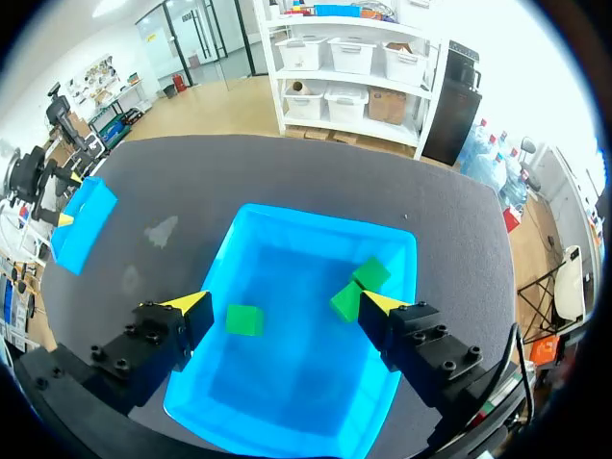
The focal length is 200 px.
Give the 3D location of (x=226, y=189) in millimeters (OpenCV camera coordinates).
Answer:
(-127, -65, 306)

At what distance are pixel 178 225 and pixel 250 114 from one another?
6.507 ft

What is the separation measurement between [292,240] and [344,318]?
0.317 ft

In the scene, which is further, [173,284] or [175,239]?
[175,239]

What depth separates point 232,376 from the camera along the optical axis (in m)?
0.17

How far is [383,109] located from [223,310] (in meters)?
1.55

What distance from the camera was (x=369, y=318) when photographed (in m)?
0.10

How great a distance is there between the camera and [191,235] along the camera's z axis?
10.49 inches

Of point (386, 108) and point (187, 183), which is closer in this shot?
point (187, 183)

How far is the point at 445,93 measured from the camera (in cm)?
84.7

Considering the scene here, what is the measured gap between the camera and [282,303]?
208mm

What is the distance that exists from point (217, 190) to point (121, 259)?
0.23 metres

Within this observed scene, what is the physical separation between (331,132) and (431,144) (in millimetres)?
789

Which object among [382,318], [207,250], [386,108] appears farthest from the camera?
[386,108]

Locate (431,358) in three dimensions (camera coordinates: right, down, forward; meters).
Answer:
(0.043, 0.044, 0.049)

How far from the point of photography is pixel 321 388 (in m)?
0.16

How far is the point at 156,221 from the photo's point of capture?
0.28 metres

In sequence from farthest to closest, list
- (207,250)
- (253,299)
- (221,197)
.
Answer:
(221,197) > (207,250) > (253,299)

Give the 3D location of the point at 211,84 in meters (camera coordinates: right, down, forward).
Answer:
(-1.664, -2.616, 2.667)

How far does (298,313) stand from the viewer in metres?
0.20

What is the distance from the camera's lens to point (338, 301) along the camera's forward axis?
0.572ft

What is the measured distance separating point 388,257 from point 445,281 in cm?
10.3
